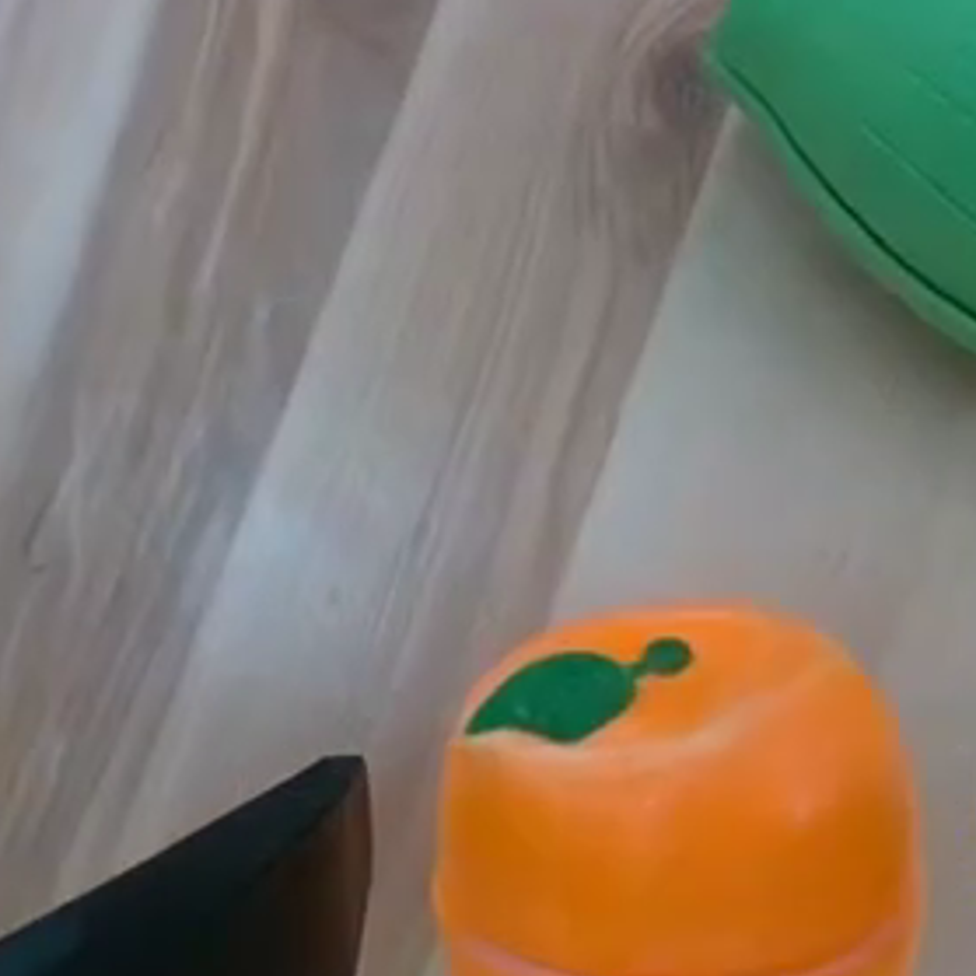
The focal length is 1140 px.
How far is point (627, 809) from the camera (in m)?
0.105
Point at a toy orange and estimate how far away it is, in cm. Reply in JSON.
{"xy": [676, 890], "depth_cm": 10.3}
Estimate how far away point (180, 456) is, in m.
0.153
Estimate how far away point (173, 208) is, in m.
0.156
